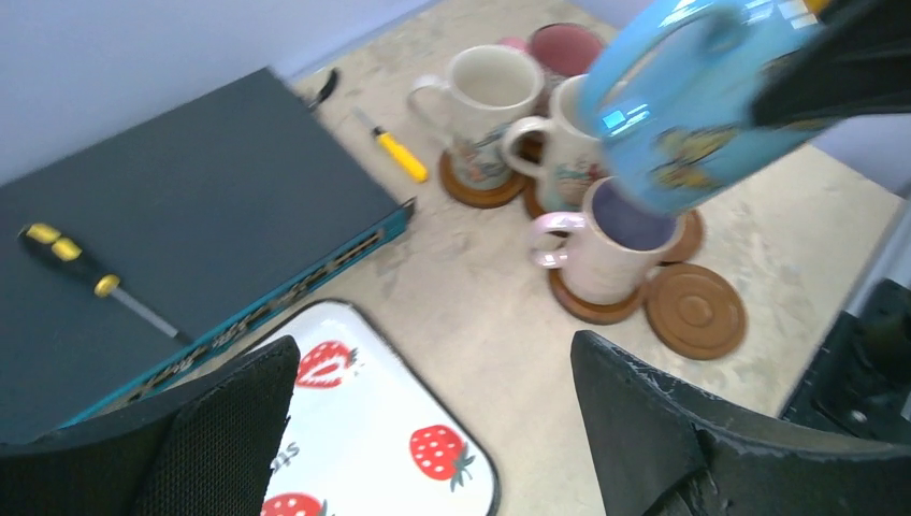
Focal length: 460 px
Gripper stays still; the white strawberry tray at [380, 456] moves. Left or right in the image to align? Right.
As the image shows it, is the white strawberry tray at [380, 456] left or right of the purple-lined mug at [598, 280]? Left.
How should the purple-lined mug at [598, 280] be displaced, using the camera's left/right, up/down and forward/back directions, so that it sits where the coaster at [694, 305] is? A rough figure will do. 121 millimeters to the right / 30 millimeters down / 54 millimeters forward.
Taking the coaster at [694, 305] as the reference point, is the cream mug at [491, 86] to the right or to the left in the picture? Left.
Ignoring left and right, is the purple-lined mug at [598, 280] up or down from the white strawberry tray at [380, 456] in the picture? Up.
